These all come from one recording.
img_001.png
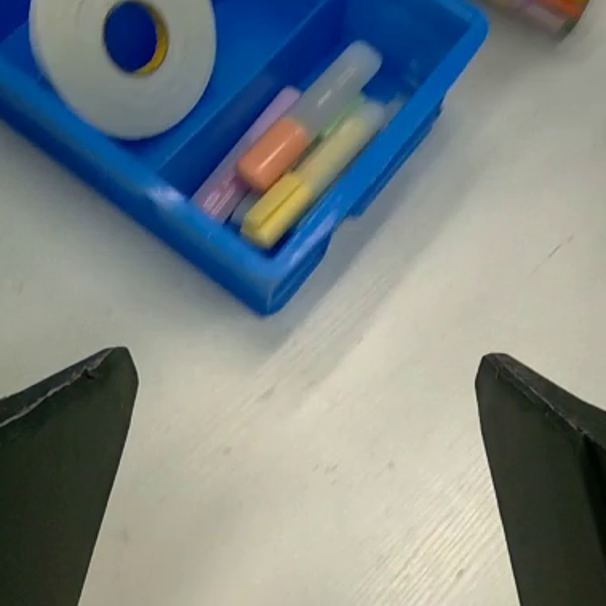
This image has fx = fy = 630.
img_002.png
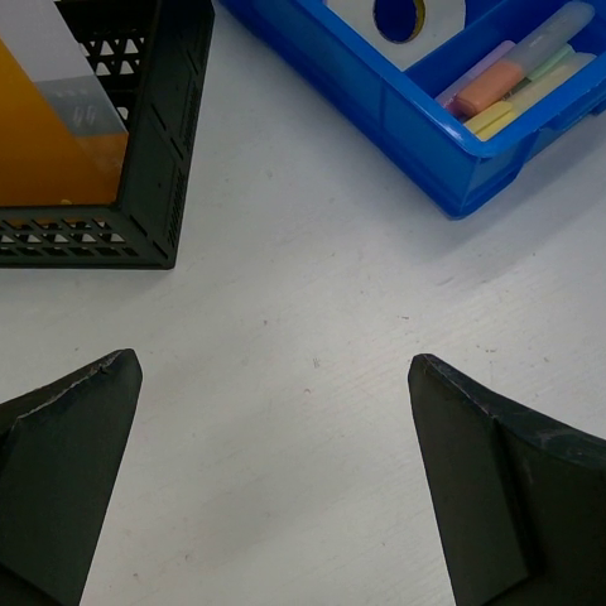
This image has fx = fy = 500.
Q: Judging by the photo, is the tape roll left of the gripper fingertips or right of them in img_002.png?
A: Right
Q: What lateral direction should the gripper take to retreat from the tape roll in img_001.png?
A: Right
